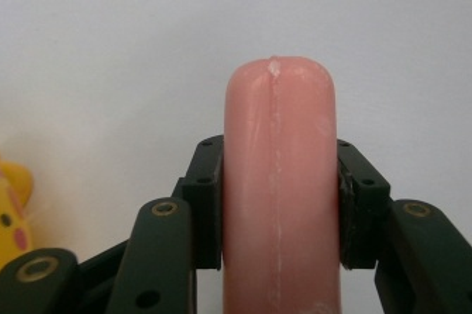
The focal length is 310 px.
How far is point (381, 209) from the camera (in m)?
0.077
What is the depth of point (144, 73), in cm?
19.5
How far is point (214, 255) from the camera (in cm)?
8.3
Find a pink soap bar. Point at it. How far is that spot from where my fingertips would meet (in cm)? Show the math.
Where the fingertips would meet: pixel (281, 174), depth: about 11.2 cm
Pink soap bar: pixel (281, 179), depth: about 7.8 cm
Forward = object depth - fingertip depth = 7.8 - 11.2 = -3.4 cm
Right of the fingertips: about -0.3 cm
Down from the fingertips: about 0.1 cm
Distance = sqrt(forward^2 + right^2 + down^2) = sqrt((-3.4)^2 + (-0.3)^2 + 0.1^2) = 3.4 cm
